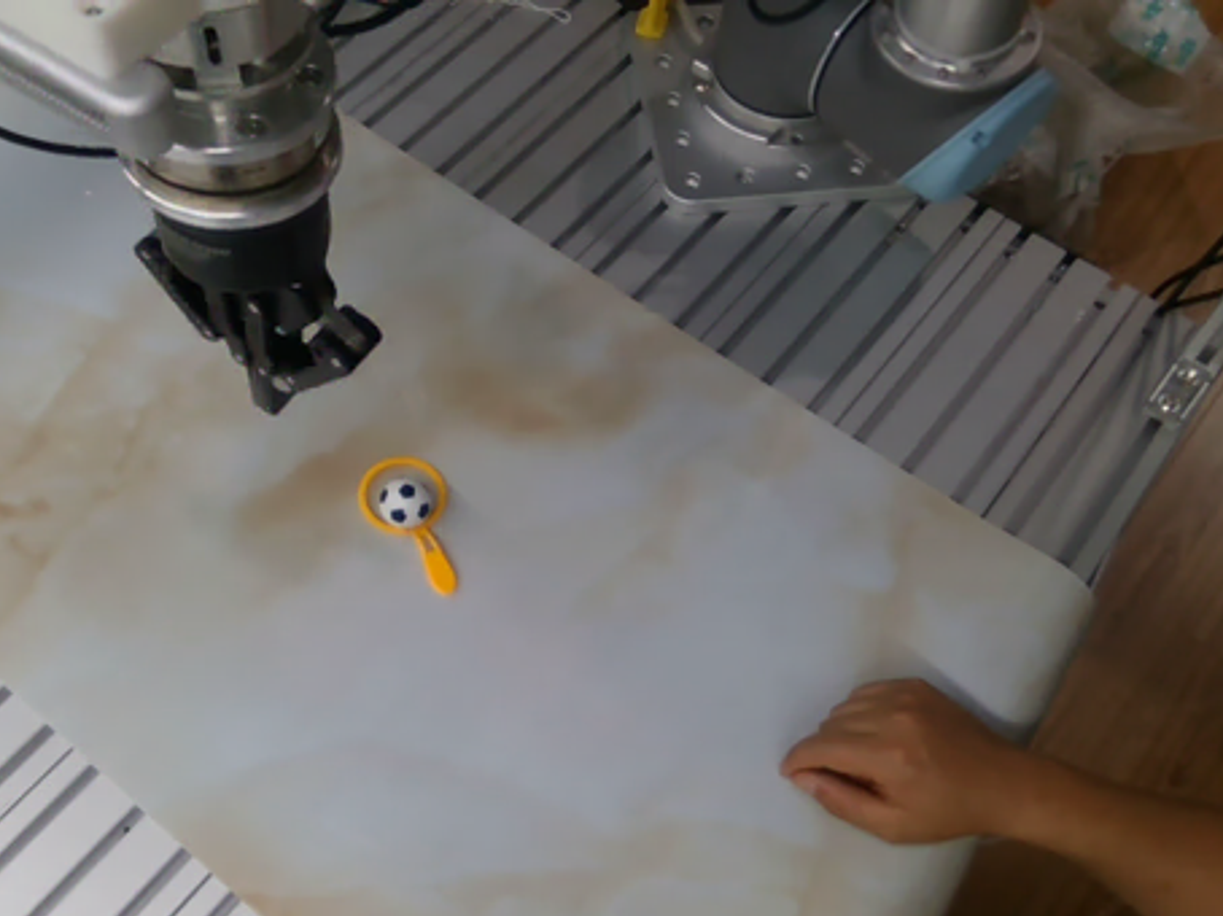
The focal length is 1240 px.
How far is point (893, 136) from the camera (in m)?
0.885
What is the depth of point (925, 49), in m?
0.820
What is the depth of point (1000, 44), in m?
0.801
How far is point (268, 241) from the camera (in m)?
0.505
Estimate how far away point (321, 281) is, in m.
0.553
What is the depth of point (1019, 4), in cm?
77.3
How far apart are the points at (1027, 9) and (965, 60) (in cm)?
4.8
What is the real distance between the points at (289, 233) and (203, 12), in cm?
10.8
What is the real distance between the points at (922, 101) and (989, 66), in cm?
4.7
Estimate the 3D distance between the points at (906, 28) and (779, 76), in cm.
13.5
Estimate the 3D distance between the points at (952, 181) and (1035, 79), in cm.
8.4
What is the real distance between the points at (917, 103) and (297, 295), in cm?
50.9
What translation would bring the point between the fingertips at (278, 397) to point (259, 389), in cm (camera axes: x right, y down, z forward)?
-0.6, -0.3, -2.0
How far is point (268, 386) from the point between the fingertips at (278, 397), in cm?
3.0
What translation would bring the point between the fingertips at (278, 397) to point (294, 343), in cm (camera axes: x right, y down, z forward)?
1.7, -2.3, -4.5
